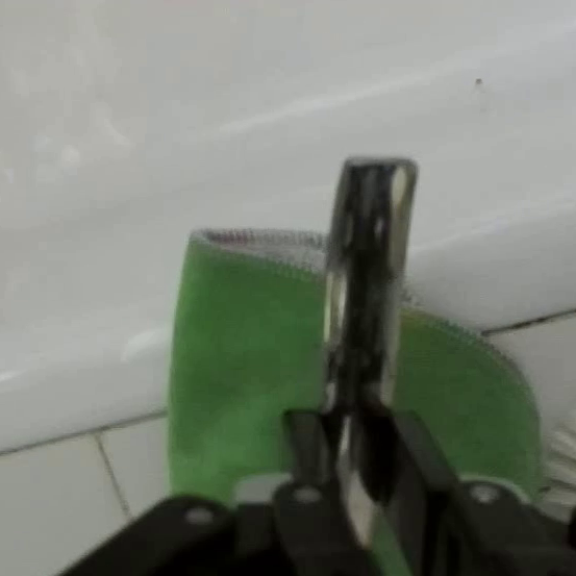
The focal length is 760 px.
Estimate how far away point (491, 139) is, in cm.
21.3
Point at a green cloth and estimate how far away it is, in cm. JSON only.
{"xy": [248, 329], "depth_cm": 20.8}
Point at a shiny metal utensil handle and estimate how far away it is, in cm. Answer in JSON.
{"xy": [377, 180], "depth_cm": 15.9}
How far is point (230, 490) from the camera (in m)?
0.219
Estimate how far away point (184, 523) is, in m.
0.117
